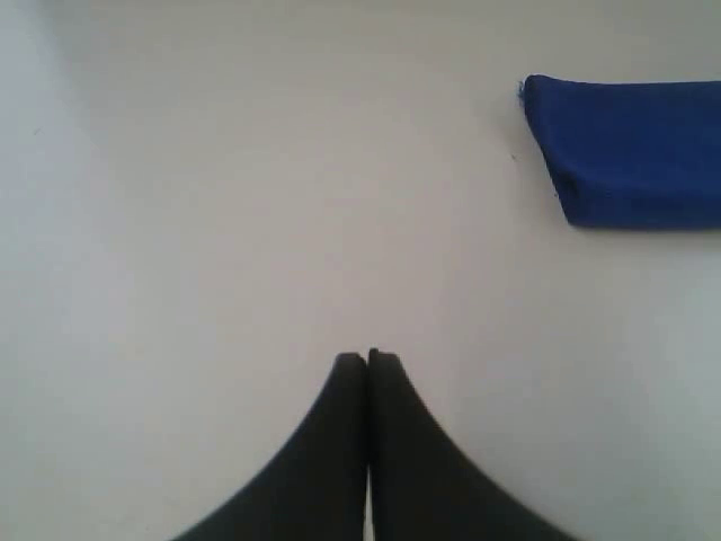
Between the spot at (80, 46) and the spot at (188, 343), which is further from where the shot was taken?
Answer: the spot at (80, 46)
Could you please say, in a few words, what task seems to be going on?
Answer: Possibly handling a folded cloth
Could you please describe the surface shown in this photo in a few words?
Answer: A plain, pale, smooth surface
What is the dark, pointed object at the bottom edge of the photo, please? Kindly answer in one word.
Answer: Gripper
